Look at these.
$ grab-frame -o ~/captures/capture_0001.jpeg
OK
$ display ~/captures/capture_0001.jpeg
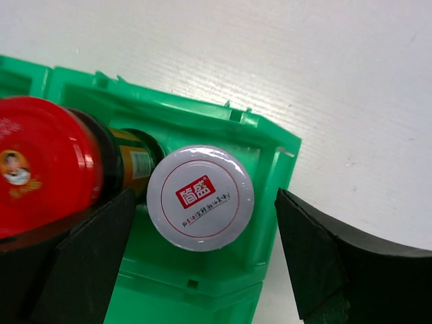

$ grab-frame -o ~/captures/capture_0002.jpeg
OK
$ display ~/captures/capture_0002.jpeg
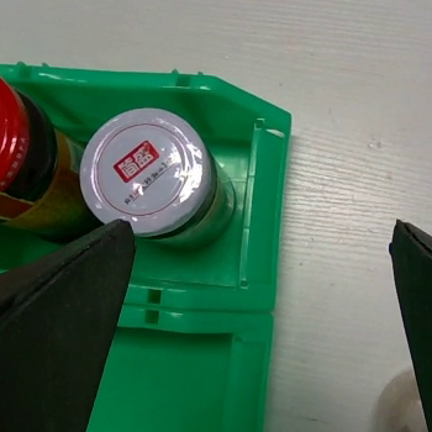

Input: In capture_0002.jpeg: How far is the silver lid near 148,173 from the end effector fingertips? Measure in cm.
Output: 9.6 cm
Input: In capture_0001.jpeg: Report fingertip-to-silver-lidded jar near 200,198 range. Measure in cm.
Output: 0.3 cm
